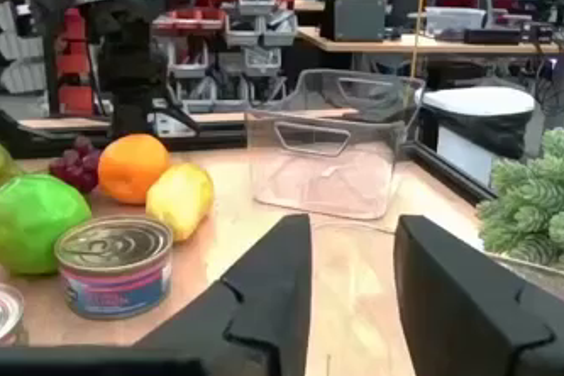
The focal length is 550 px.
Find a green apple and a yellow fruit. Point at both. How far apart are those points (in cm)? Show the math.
Green apple: pixel (36, 205), depth ≈ 42.3 cm
Yellow fruit: pixel (183, 190), depth ≈ 51.6 cm
Offset across the image ≈ 9.5 cm
Depth offset = 51.6 - 42.3 = 9.3 cm
Straight-line distance = sqrt(offset across the image^2 + depth offset^2) = sqrt(9.5^2 + 9.3^2) = 13.3 cm
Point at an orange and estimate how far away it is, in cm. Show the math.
Pixel: (134, 161)
Edge pixels: (111, 196), (151, 135)
Span in pixels = sqrt((151 - 111)^2 + (196 - 135)^2) = 73 px
Real span ≈ 7.5 cm
Depth = focal length * real span / span in pixels = 550 * 7.5 / 73 = 56.5 cm
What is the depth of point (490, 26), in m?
2.697
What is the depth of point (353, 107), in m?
0.788
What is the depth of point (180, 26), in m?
2.312
